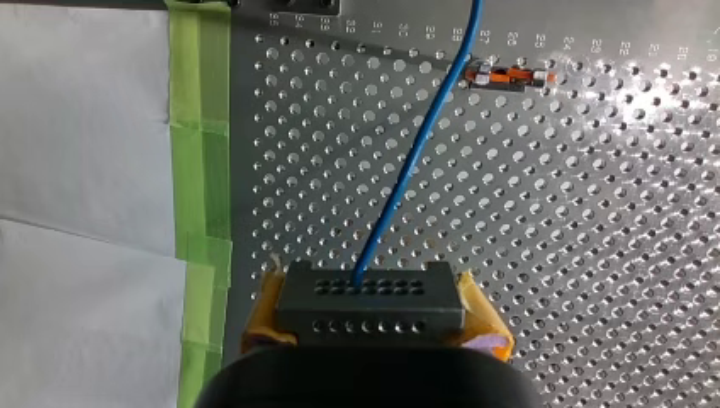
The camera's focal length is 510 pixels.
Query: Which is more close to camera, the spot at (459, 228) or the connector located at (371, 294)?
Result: The connector located at (371, 294).
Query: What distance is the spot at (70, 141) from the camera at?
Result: 44.5 centimeters.
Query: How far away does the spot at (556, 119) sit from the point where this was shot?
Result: 38.9 centimeters.
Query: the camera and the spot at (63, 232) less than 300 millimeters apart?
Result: No.
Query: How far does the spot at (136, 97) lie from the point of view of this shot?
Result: 42.5 centimeters.
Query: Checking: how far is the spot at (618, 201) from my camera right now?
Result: 40.1 centimeters.
